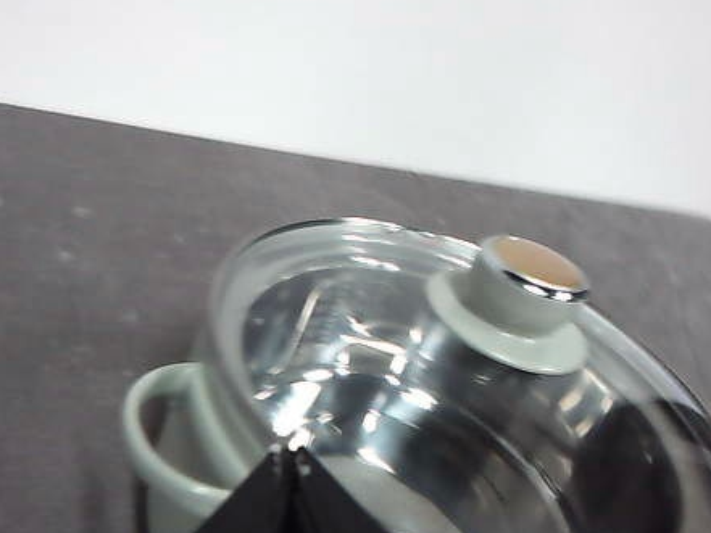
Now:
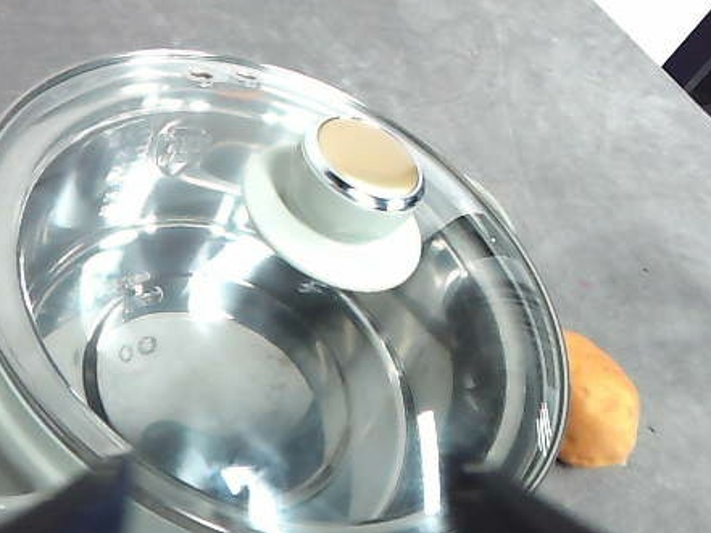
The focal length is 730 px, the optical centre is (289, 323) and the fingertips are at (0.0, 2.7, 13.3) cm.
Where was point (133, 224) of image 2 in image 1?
[329, 364]
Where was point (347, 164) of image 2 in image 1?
[520, 266]
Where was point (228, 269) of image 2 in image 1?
[400, 415]
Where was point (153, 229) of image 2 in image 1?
[344, 372]
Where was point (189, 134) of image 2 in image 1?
[381, 289]
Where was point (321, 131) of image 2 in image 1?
[497, 243]
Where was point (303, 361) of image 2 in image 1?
[460, 512]
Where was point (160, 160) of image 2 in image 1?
[355, 309]
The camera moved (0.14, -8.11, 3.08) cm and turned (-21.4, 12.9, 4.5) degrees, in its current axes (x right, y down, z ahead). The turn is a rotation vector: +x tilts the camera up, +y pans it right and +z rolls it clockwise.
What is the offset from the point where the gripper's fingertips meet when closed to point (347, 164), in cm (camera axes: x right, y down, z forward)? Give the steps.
Match in image 1: (520, 266)
Lens distortion: small
With the camera's turn undone = (520, 266) rotated by (21.4, -12.9, -4.5) degrees = (345, -35)
Shift in y = -35 − 164 = -199 px
Pixels from centre = -35 − 323 = -358 px
Depth = (focal length × move down − pixels from centre × move ahead) / shift = (730 × (-8.11) − (-358) × 3.08) / (-199) = (-5920.3 − (-1102.64)) / (-199) = -4817.66 / (-199) = 24.2 cm
Right of the camera = (x − centre x) × depth / focal length = (347 − 289) × 24.2 / 730 = 1.9 cm
Down from the camera = (y − centre y) × depth / focal length = (164 − 323) × 24.2 / 730 = -5.3 cm
Offset = (right, down, depth) − fingertips = (1.9, -5.3, 24.2) − (0.0, 2.7, 13.3) = (1.9, -8.0, 10.9) cm
Would closing now pinch that exact spot? no
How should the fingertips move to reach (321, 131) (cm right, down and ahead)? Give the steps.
Match in image 1: (497, 243)
Lens distortion: small
With the camera's turn undone = (497, 243) rotated by (21.4, -12.9, -4.5) degrees = (321, -63)
Shift in y = -63 − 131 = -194 px
Pixels from centre = -63 − 323 = -386 px
Depth = (focal length × move down − pixels from centre × move ahead) / shift = (730 × (-8.11) − (-386) × 3.08) / (-194) = (-5920.3 − (-1188.88)) / (-194) = -4731.42 / (-194) = 24.4 cm
Right of the camera = (x − centre x) × depth / focal length = (321 − 289) × 24.4 / 730 = 1.1 cm
Down from the camera = (y − centre y) × depth / focal length = (131 − 323) × 24.4 / 730 = -6.4 cm
Offset = (right, down, depth) − fingertips = (1.1, -6.4, 24.4) − (0.0, 2.7, 13.3) = (1.1, -9.1, 11.1) cm
Would closing now pinch that exact spot? no
